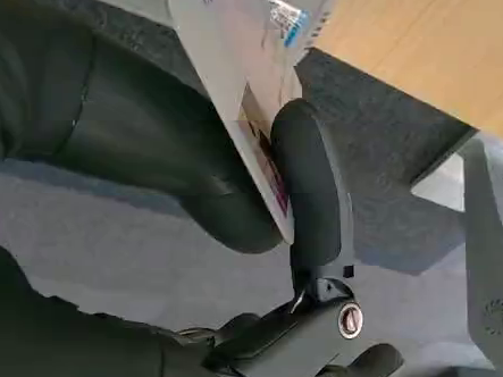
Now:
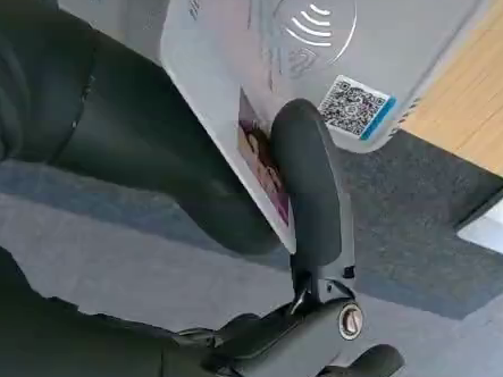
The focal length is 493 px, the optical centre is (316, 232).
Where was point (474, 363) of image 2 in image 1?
[431, 318]
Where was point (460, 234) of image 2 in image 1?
[414, 191]
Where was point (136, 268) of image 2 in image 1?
[93, 235]
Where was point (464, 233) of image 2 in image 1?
[418, 190]
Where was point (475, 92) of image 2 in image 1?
[385, 11]
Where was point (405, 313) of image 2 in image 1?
[364, 271]
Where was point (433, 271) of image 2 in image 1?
[389, 229]
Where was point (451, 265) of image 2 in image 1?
[406, 222]
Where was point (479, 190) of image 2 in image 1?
[430, 146]
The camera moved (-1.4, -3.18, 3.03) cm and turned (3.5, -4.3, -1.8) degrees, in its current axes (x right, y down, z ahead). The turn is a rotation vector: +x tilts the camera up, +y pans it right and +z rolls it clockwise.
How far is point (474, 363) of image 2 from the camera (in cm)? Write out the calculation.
Match in image 1: (431, 318)
Lens distortion: small
Without the rotation = (431, 318) rotated by (-3.5, 4.3, 1.8) degrees = (469, 356)
Parallax in y = 356 - 363 = -7 px, too small to triangulate
Depth ~ 251.9 cm
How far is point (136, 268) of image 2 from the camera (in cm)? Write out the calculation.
Match in image 1: (93, 235)
Lens distortion: small
Without the rotation = (93, 235) rotated by (-3.5, 4.3, 1.8) degrees = (135, 258)
Parallax in y = 258 - 268 = -10 px
Pixels from centre = 258 - 232 = 26 px
Depth = (focal length * move down - pixels from centre * move ahead) / parallax = (493 * (-3.18) - 26 * 3.03) / (-10) = (-1567.74 - 78.78) / (-10) = -1646.52 / (-10) = 164.7 cm
